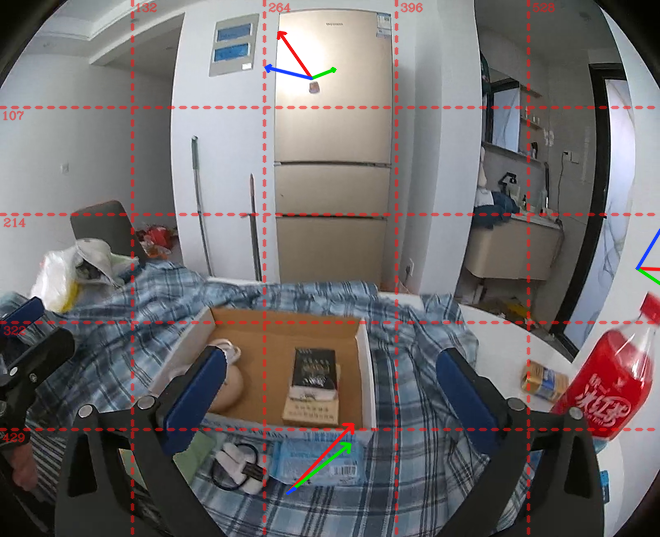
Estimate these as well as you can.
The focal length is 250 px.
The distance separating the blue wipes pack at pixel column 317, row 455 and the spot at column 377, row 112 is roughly 1.16 meters.
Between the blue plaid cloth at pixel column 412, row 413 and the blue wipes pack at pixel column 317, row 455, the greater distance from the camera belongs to the blue plaid cloth.
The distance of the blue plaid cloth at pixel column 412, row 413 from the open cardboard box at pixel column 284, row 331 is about 0.22 meters.
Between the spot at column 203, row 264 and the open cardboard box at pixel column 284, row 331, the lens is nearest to the open cardboard box at pixel column 284, row 331.
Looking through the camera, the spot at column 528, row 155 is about 1.31 meters away.
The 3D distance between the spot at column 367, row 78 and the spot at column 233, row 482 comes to 1.28 meters.
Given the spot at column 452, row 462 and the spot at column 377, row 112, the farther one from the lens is the spot at column 377, row 112.
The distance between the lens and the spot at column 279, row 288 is 0.46 meters.
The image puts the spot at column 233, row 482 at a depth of 0.17 meters.
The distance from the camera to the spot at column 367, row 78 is 0.85 meters.
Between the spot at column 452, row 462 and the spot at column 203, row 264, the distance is 2.01 meters.
